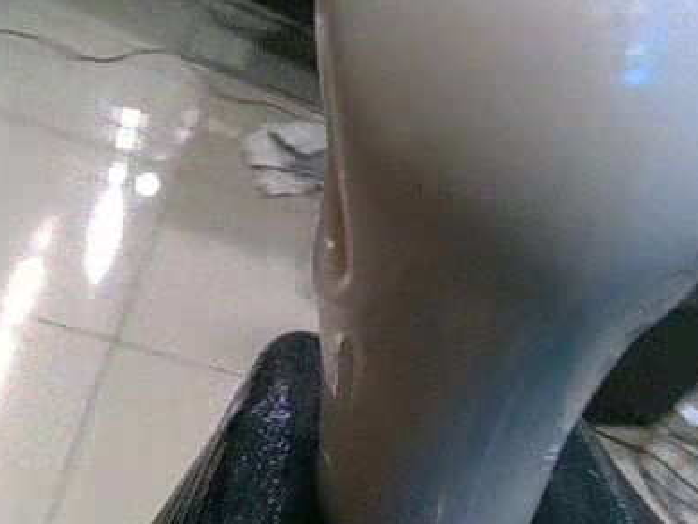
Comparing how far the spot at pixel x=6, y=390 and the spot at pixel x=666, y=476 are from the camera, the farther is the spot at pixel x=666, y=476.
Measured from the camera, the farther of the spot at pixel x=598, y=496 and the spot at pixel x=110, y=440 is the spot at pixel x=110, y=440.
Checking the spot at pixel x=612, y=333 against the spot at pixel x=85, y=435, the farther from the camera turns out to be the spot at pixel x=85, y=435.
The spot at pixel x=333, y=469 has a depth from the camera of 5.9 cm.
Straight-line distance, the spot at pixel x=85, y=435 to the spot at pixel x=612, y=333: 88.9 cm.
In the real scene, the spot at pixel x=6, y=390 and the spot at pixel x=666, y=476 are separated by 103.4 cm, point to point.
